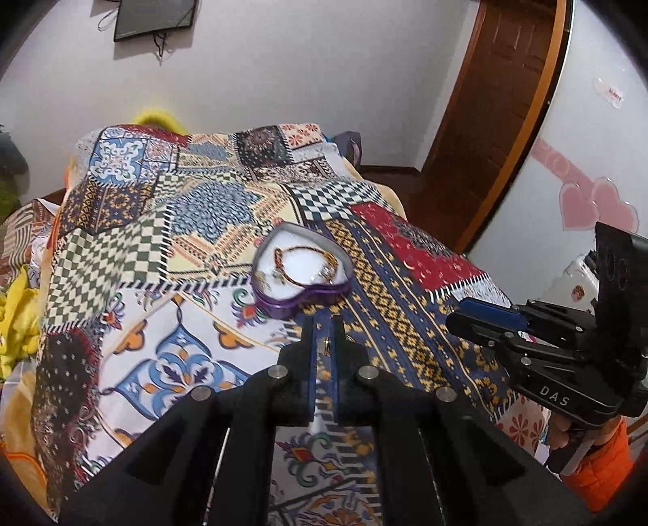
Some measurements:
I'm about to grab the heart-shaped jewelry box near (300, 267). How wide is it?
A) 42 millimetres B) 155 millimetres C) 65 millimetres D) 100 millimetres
D
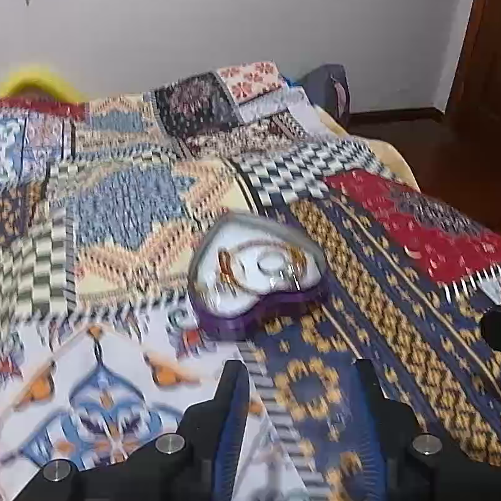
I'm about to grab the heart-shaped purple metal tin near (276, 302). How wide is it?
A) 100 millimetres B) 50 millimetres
A
